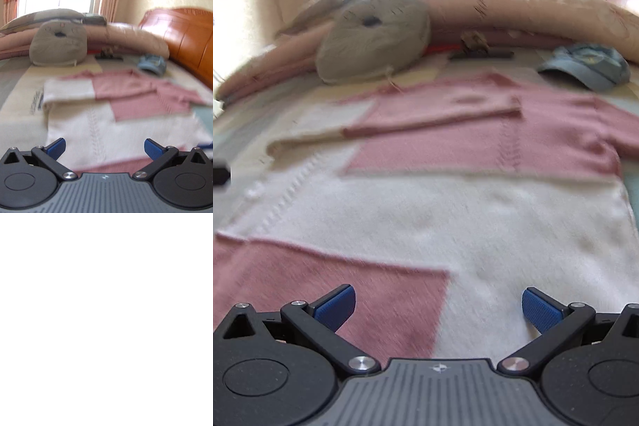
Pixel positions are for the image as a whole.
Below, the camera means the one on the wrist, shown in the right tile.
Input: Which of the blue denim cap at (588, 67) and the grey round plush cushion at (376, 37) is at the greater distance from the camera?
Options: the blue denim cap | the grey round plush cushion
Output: the grey round plush cushion
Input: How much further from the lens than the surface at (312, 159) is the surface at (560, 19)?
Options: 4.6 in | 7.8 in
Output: 7.8 in
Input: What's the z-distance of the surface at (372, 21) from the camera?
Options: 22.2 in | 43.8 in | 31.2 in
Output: 22.2 in
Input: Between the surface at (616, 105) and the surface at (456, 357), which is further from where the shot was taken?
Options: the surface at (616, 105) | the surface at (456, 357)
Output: the surface at (616, 105)
